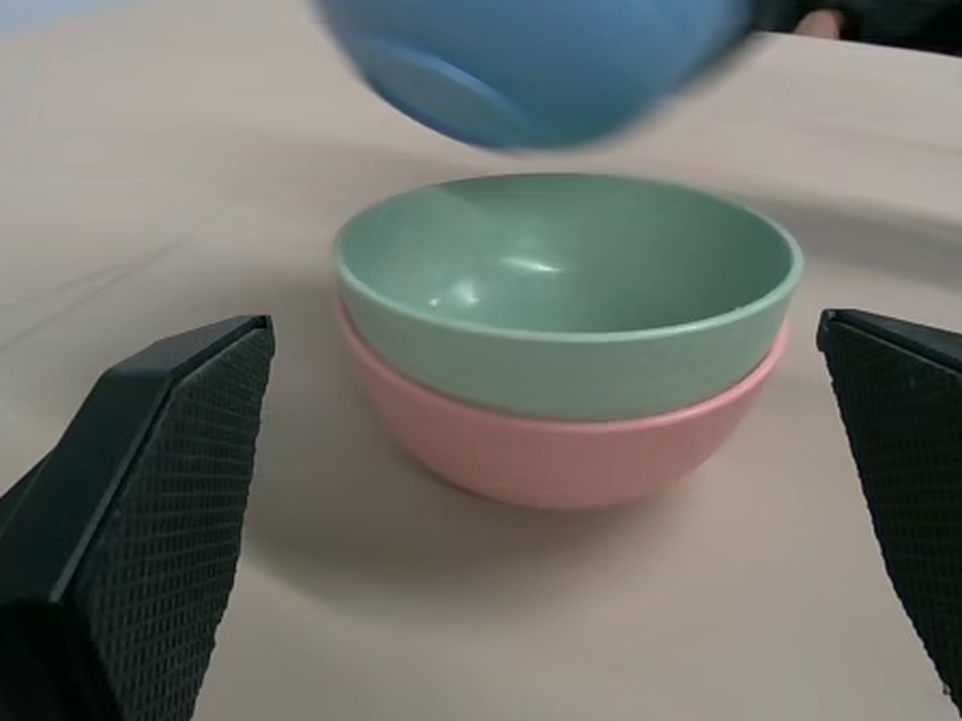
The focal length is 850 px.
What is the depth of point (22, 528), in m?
0.060
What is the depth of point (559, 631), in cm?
20.1
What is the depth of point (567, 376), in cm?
18.8
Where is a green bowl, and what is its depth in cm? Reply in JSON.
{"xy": [572, 297], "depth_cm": 29.0}
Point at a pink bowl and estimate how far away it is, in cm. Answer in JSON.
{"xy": [567, 466], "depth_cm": 20.3}
